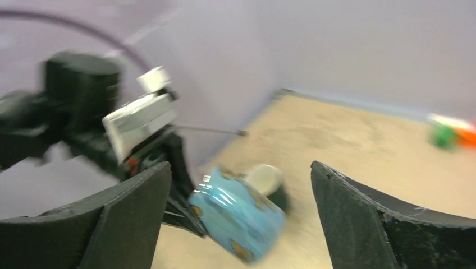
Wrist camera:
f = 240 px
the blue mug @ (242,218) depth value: 27.8 centimetres
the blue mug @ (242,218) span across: 11.2 centimetres
